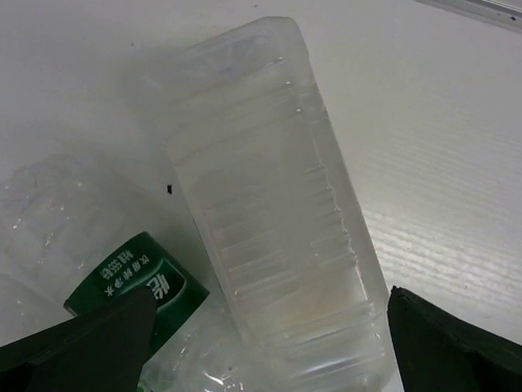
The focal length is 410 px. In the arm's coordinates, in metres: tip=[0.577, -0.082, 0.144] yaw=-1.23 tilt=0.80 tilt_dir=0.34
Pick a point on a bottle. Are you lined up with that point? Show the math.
Bottle: at (54, 218)
Going straight down, the gripper lands at: (273, 257)
Error right in the picture ≈ -0.147 m
Error up in the picture ≈ 0.027 m
Picture right, in the arm's axes = (cos(yaw), sin(yaw)) = (cos(-1.23), sin(-1.23)) = (0.334, -0.942)
Picture up, in the arm's axes = (-sin(yaw), cos(yaw)) = (0.942, 0.334)
Move = error right × picture right + error up × picture up = -0.147 × (0.334, -0.942) + 0.027 × (0.942, 0.334) = (-0.024, 0.147) m
Target = tip + move = (0.577, -0.082) + (-0.024, 0.147) = (0.553, 0.065) m
Length of the move = √((-0.024)² + 0.147²) = 0.149 m
Lined up (within 0.02 m)? 0.149 ≥ 0.02, so no
